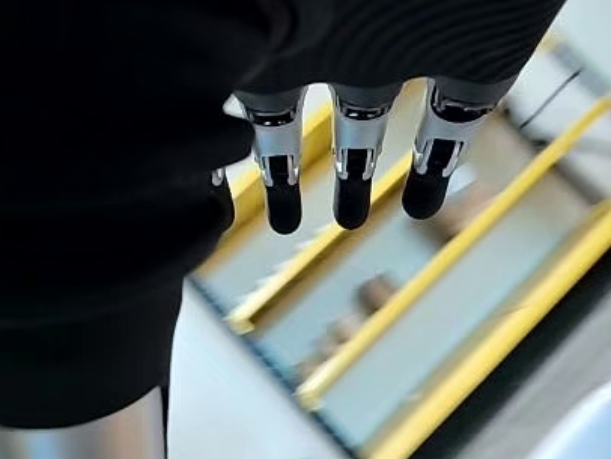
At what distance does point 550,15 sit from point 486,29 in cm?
1.1

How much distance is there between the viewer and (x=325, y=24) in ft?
0.218

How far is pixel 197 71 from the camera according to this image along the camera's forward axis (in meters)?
0.053

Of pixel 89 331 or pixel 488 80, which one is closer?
pixel 89 331

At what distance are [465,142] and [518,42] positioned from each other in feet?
0.215

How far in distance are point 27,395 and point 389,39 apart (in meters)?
0.074

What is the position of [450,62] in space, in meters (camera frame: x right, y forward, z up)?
(0.026, 0.088, 0.029)

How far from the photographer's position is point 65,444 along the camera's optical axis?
0.063 metres

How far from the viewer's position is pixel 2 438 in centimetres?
6.3

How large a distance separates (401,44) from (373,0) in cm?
1.2

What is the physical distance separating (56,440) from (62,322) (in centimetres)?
2.0

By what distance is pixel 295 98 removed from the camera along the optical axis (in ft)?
0.464

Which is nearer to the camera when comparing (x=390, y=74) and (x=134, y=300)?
(x=134, y=300)

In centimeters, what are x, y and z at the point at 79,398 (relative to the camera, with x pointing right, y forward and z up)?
(-3.0, 6.1, -2.2)

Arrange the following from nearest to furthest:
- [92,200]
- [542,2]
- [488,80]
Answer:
[92,200], [542,2], [488,80]

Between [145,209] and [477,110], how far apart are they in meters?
0.105

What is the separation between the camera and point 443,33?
0.080m

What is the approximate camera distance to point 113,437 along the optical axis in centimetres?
6.5

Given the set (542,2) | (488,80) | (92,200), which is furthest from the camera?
(488,80)

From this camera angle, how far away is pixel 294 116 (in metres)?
0.152

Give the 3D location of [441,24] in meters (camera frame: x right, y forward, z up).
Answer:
(0.021, 0.078, 0.031)

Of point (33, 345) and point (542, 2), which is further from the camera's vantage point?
point (542, 2)

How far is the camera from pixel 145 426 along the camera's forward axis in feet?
0.227
